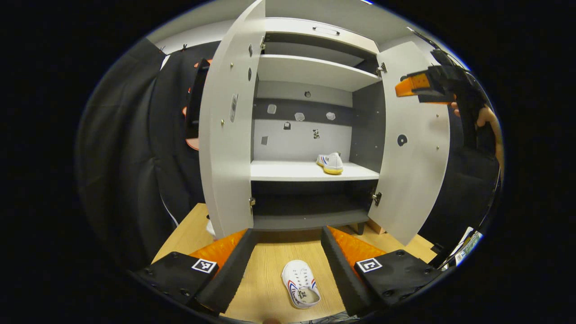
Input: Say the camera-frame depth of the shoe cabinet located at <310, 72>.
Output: 49.9 cm
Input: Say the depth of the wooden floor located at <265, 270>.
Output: 33.1 cm
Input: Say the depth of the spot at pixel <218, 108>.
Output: 15.8 cm
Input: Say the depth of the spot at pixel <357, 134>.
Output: 65.0 cm
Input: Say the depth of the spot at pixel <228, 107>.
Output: 19.6 cm
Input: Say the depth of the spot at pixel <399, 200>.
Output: 33.1 cm
